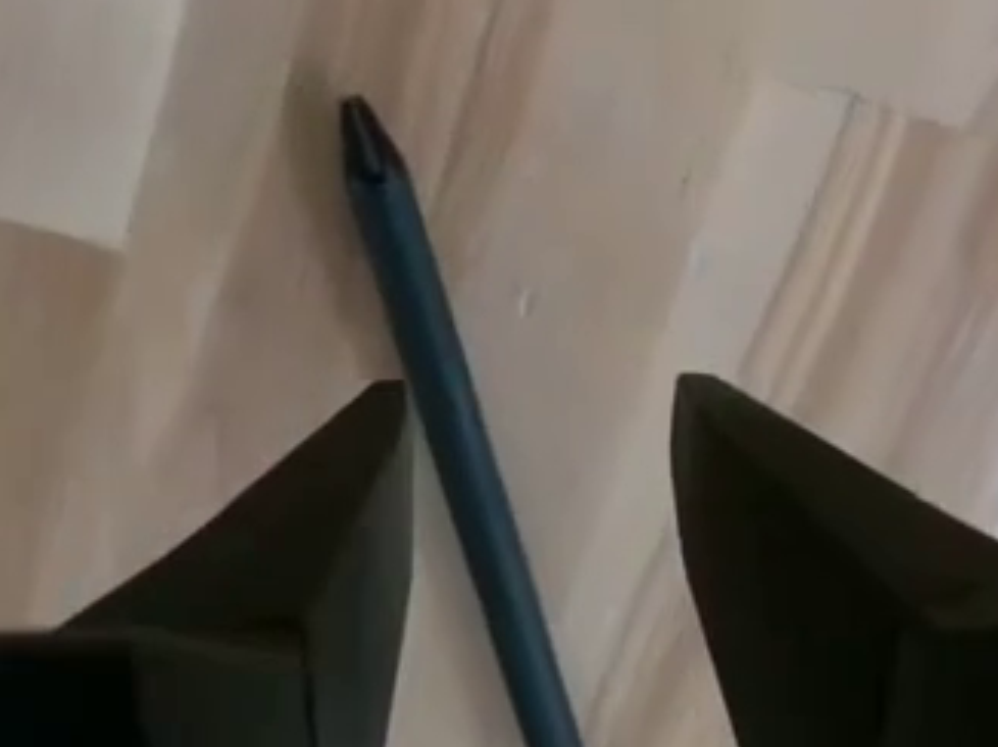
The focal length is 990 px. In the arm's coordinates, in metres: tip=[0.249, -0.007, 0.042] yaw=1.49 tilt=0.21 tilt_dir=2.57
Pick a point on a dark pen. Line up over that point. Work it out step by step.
Dark pen: pixel (442, 384)
Spot straight below the gripper: (475, 301)
Offset right in the image ≈ -0.006 m
Offset up in the image ≈ -0.013 m
Image right, in the arm's axes = (cos(yaw), sin(yaw)) = (cos(1.49), sin(1.49)) = (0.081, 0.997)
Image up, in the arm's axes = (-sin(yaw), cos(yaw)) = (-0.997, 0.081)
Move = offset right × image right + offset up × image up = -0.006 × (0.081, 0.997) + (-0.013) × (-0.997, 0.081) = (0.012, -0.007) m
Target = tip + move = (0.249, -0.007) + (0.012, -0.007) = (0.261, -0.014) m
Distance to move = √(0.012² + (-0.007)²) = 0.014 m
Lined up to begin with (within 0.02 m)? 0.014 < 0.02, so yes
